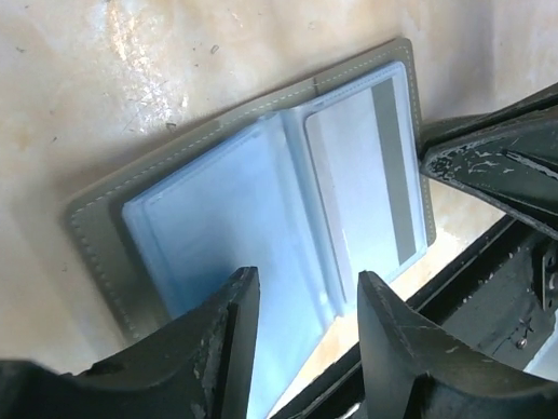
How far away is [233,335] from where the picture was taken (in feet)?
0.33

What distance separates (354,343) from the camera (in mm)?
229

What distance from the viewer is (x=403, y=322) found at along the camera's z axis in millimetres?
97

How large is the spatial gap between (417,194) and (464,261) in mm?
94

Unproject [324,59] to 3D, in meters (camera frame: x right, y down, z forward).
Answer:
(0.018, -0.057, 0.179)

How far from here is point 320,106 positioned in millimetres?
171

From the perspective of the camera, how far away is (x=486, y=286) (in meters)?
0.30

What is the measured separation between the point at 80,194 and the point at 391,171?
124 millimetres

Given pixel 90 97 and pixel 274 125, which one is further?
pixel 274 125

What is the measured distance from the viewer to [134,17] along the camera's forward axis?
0.14 meters

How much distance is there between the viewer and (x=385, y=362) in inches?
3.53

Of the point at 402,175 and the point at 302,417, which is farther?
the point at 302,417

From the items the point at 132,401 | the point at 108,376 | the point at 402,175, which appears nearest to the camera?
the point at 132,401

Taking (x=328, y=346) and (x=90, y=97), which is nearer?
(x=90, y=97)

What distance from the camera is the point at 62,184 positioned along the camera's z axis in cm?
13.4

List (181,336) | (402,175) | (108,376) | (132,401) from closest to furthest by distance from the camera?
1. (132,401)
2. (108,376)
3. (181,336)
4. (402,175)

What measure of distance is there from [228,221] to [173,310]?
3.3 cm

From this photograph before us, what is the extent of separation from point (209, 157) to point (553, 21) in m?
0.25

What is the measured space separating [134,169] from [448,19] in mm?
164

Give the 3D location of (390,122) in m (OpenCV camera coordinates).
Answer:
(0.047, -0.036, 0.194)

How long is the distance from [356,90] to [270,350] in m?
0.10

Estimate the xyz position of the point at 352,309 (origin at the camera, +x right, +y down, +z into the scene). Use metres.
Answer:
(0.032, 0.044, 0.203)

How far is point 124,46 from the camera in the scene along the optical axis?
0.14m
